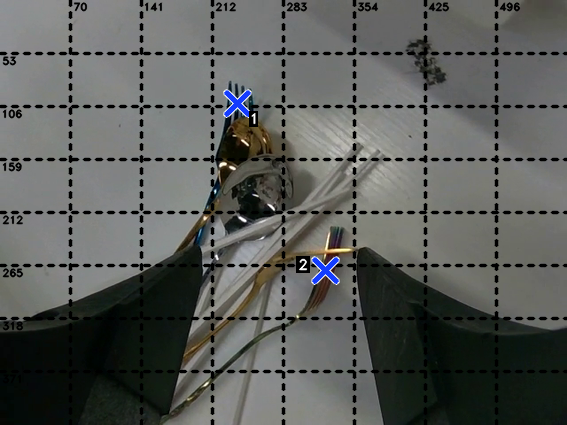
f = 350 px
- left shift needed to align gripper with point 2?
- nope
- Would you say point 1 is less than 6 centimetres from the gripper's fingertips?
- nope
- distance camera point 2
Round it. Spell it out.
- twenty centimetres
